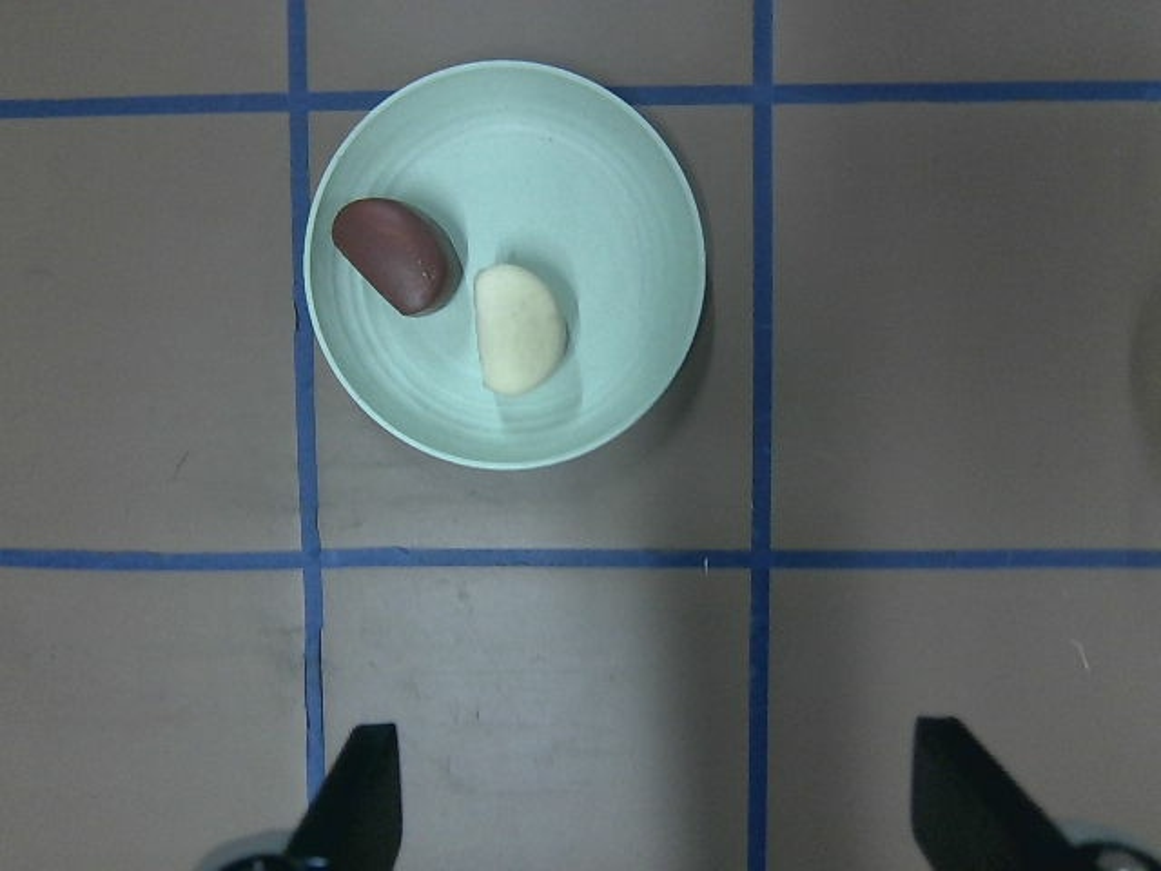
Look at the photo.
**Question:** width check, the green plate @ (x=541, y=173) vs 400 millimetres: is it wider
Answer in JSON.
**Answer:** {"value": false}

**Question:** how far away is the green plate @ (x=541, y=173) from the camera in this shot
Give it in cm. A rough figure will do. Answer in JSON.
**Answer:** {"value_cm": 44}

